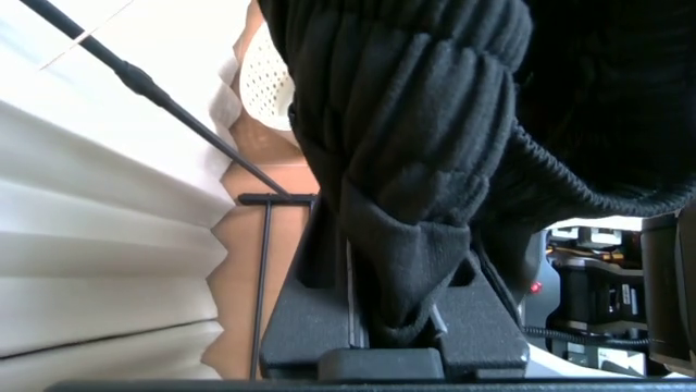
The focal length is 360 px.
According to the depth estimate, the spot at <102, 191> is 84 cm from the camera.
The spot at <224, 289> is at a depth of 128 cm.
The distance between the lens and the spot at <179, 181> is 103 cm.
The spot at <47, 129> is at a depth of 65 cm.
